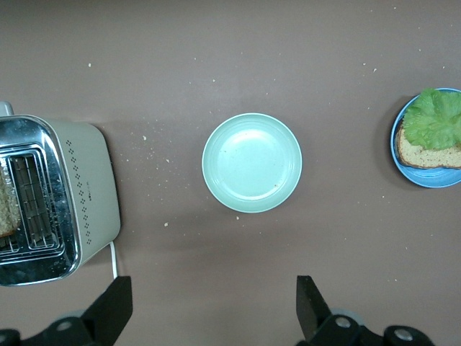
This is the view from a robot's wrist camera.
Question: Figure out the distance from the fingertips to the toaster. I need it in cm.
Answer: 34.1 cm.

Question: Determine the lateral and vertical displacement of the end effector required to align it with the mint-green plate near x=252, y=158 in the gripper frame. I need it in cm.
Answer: Right 5.0 cm; up 6.1 cm.

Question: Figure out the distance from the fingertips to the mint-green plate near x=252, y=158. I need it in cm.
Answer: 42.2 cm.

